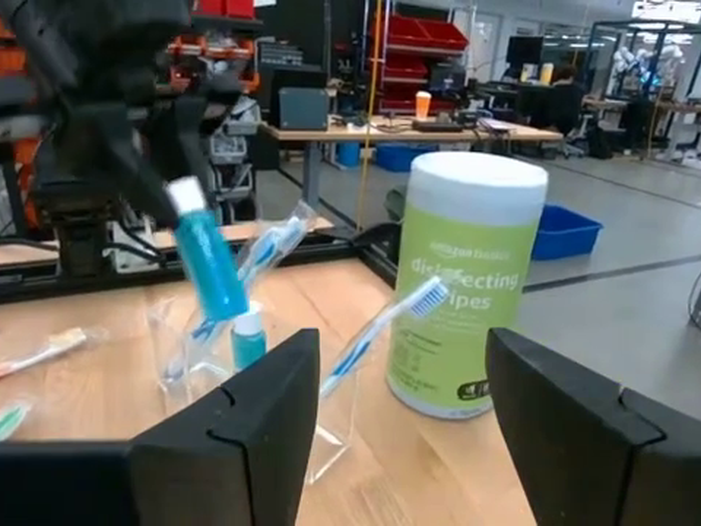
If the camera had to face away from the green wipes canister, which way would it rotate, left or right? Answer: left
In a sideways sweep starting at the far right edge of the camera view, does the gripper line up with the green wipes canister after or before its current spot? Answer: before
